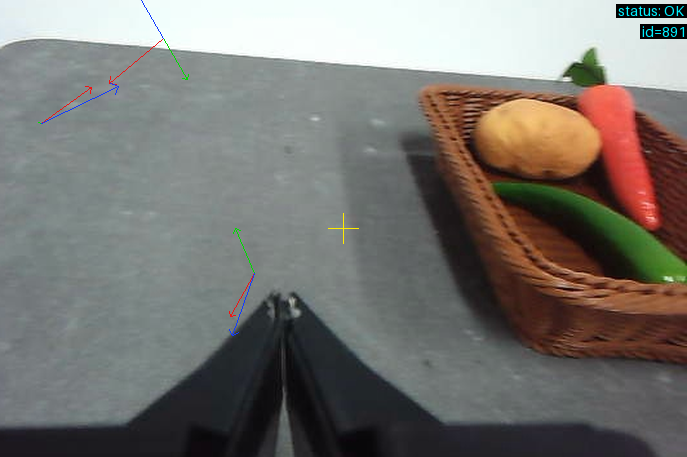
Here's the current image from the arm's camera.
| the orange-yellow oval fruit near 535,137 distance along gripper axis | 335 mm. |
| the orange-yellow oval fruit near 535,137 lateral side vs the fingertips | Right. |
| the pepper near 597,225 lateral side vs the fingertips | Right. |
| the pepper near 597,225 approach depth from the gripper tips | 241 mm. |
